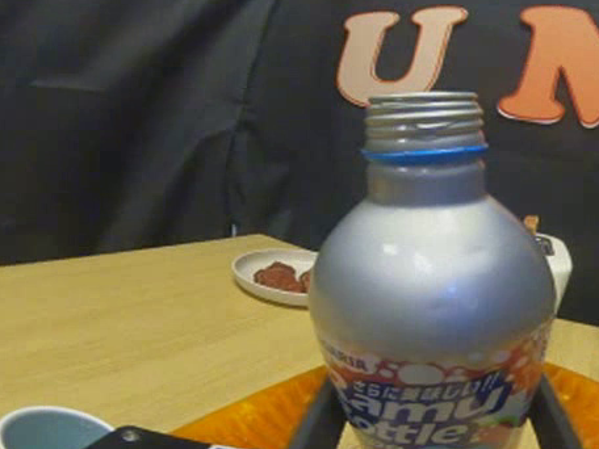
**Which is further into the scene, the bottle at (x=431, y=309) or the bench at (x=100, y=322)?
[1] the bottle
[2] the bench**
[2] the bench

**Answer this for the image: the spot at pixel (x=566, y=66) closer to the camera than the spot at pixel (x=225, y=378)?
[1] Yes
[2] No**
[2] No

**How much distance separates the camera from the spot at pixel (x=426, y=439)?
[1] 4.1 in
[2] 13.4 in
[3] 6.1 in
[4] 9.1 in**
[1] 4.1 in

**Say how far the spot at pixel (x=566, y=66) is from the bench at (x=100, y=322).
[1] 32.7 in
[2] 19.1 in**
[1] 32.7 in

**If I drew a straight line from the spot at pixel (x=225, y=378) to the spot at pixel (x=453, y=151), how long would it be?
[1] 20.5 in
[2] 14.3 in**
[2] 14.3 in

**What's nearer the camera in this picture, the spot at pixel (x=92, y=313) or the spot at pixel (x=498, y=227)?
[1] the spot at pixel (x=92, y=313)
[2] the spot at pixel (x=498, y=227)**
[2] the spot at pixel (x=498, y=227)

